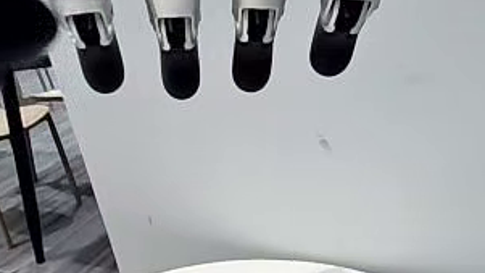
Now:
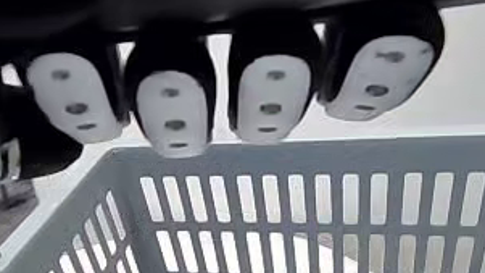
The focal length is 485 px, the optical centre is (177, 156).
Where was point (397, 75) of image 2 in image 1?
moved
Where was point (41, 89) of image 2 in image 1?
moved
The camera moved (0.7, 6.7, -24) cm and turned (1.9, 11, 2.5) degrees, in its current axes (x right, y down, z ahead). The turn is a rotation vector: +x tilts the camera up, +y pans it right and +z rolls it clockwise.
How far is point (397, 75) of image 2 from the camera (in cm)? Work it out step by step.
Same point in image 1: it moved, so can't triangulate
Estimated depth ≈ 7.7 cm
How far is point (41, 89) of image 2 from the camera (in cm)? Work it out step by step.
Same point in image 1: it moved, so can't triangulate
Estimated depth ≈ 8.1 cm
